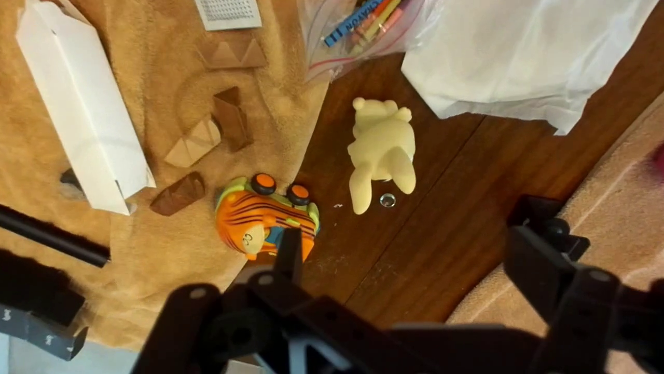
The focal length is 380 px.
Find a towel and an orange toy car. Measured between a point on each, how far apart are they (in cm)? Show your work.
Towel: pixel (169, 252), depth ≈ 51.6 cm
Orange toy car: pixel (257, 212), depth ≈ 41.4 cm
Offset across the image ≈ 15.2 cm
Depth offset = 51.6 - 41.4 = 10.2 cm
Straight-line distance = √(offset across the image² + depth offset²) = √(15.2² + 10.2²) = 18.3 cm
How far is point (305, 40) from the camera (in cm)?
30.1
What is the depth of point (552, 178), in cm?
43.2
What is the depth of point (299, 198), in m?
0.43
